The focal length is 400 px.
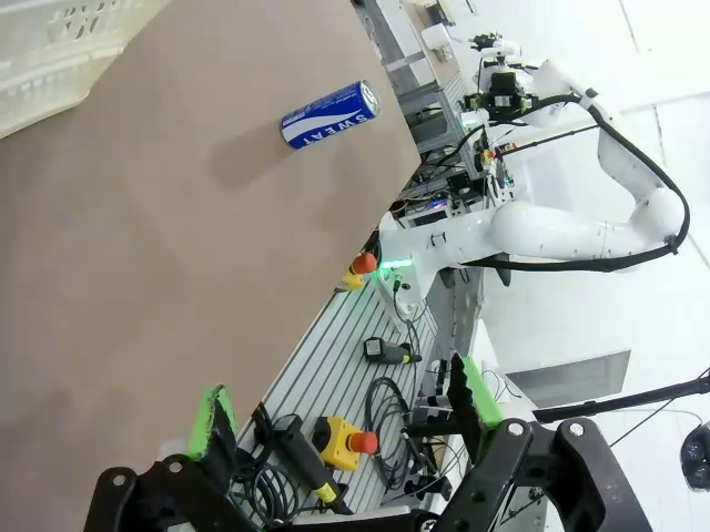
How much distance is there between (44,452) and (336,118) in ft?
1.56

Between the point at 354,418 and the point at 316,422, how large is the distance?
12.4 centimetres

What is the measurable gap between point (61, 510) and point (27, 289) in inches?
6.55

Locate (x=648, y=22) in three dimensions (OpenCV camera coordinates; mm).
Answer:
(2952, -2511, 2659)

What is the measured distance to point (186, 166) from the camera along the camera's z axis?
0.37 metres

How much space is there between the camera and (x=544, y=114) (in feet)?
2.73

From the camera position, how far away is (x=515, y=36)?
11.008ft

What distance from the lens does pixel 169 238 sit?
344 mm

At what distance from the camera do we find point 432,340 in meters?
1.20

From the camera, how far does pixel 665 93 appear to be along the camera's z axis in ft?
9.80

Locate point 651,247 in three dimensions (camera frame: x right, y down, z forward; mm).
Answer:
(618, -51, 675)

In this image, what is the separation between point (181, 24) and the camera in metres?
0.38

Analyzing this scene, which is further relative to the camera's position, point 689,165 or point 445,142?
point 689,165

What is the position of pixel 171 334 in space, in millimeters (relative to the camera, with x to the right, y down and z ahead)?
(-163, 55, 329)

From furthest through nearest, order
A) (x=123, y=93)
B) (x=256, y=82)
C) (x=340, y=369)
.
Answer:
(x=340, y=369) → (x=256, y=82) → (x=123, y=93)

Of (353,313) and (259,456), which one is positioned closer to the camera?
(259,456)

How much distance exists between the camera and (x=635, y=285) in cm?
325.0

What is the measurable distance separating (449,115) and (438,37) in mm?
517

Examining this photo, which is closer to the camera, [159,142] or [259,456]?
[159,142]

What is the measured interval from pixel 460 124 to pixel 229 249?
2.27 m

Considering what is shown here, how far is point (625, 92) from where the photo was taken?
3.20 meters

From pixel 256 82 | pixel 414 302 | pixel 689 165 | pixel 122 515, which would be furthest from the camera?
pixel 689 165

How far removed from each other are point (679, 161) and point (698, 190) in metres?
0.46
